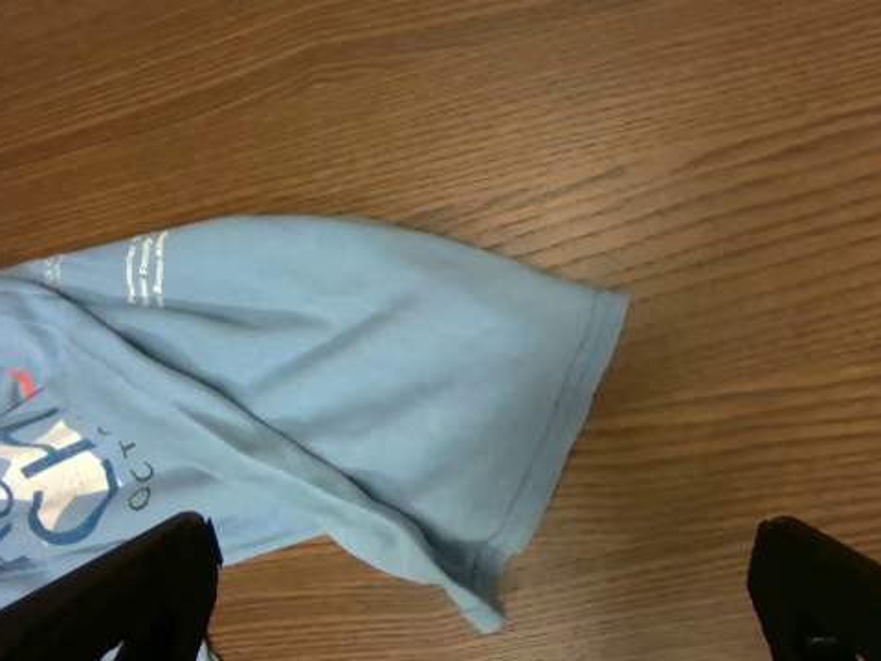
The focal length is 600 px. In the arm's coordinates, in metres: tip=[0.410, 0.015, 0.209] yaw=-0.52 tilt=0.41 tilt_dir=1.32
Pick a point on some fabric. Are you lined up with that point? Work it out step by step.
Fabric: pixel (307, 377)
Where the gripper would land: (533, 381)
Error right in the picture: about -0.125 m
Error up in the picture: about 0.000 m
Picture right, in the arm's axes = (cos(yaw), sin(yaw)) = (cos(-0.52), sin(-0.52)) = (0.868, -0.497)
Picture up, in the arm's axes = (-sin(yaw), cos(yaw)) = (0.497, 0.868)
Move = error right * picture right + error up * picture up = -0.125 * (0.868, -0.497) + 0.000 * (0.497, 0.868) = (-0.108, 0.062) m
New position = tip + move = (0.410, 0.015) + (-0.108, 0.062) = (0.302, 0.077) m
Distance to move = sqrt((-0.108)^2 + 0.062^2) = 0.125 m
Lined up (within 0.02 m)? 0.125 >= 0.02, so no
